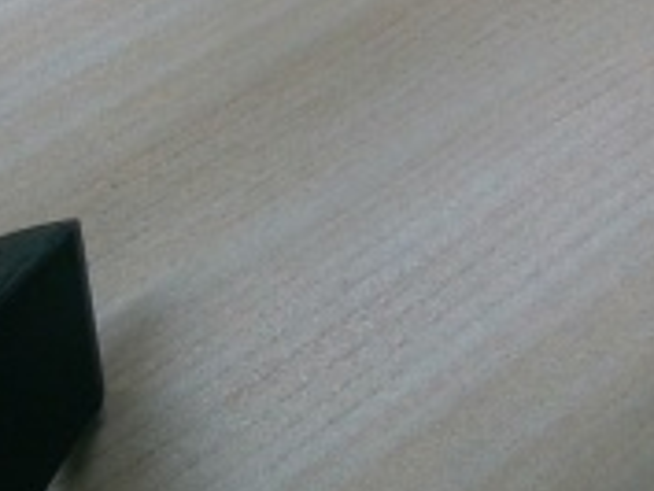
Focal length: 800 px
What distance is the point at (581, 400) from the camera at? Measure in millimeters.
Approximately 101 millimeters

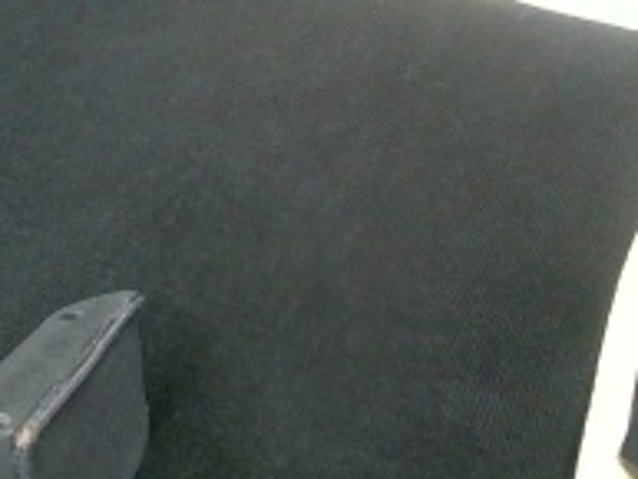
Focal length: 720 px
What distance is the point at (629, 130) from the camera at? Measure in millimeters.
Approximately 152 millimeters

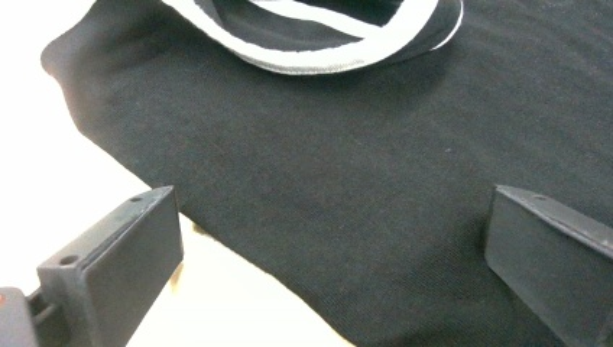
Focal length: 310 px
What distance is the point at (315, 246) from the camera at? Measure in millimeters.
Approximately 87 millimeters

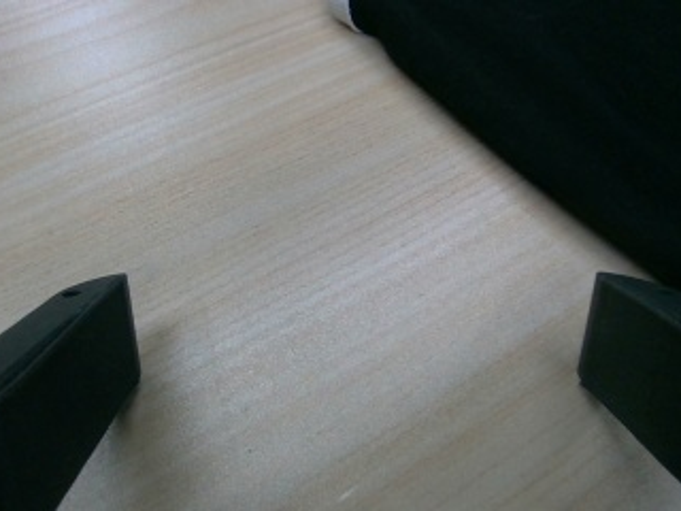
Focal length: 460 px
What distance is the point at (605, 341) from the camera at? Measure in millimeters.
Approximately 82 millimeters

